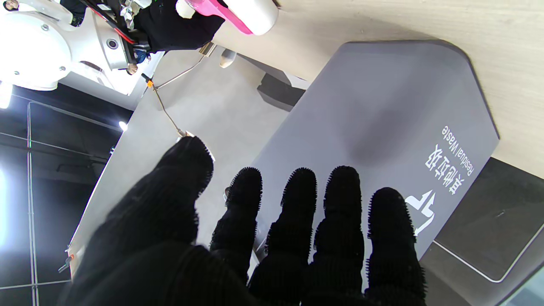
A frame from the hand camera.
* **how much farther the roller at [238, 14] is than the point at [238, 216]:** 14.6 cm
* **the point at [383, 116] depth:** 20.5 cm
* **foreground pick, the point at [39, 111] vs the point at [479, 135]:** The point at [479, 135]
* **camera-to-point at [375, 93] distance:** 21.8 cm
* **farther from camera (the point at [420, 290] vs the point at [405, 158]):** The point at [405, 158]
